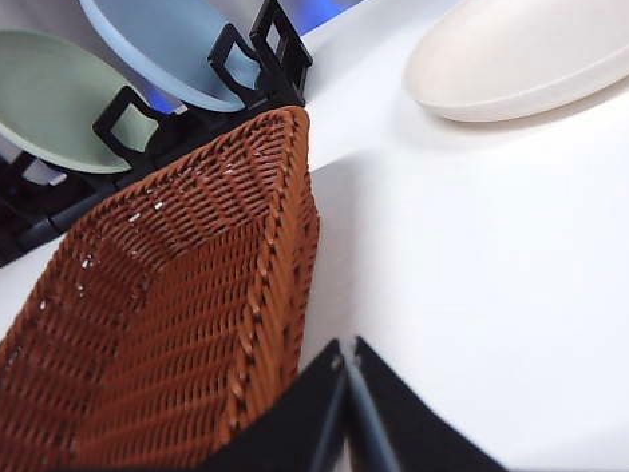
Looking through the camera, the white plate near (x=572, y=19) is about 40.5 centimetres away.
Looking through the camera, the point at (x=295, y=322) is about 29.5 centimetres away.
Looking through the camera, the point at (x=192, y=260) is about 42.7 centimetres away.
Looking through the camera, the point at (x=600, y=119) is about 31.5 centimetres away.
Looking through the camera, the point at (x=617, y=256) is about 24.4 centimetres away.
